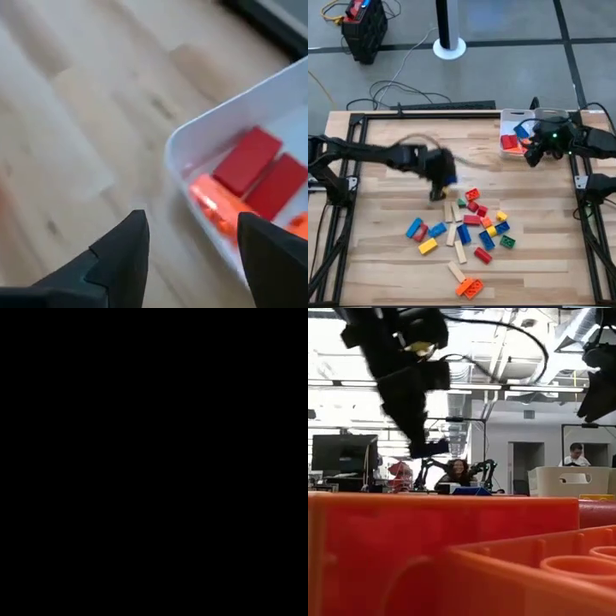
I need the offset from my fingertips to the white tray near (275, 99) along my own left/right, up/down and forward/back axes. Answer in a sentence. Answer: Move 8.0 centimeters to the right, 2.2 centimeters up and 16.9 centimeters forward.
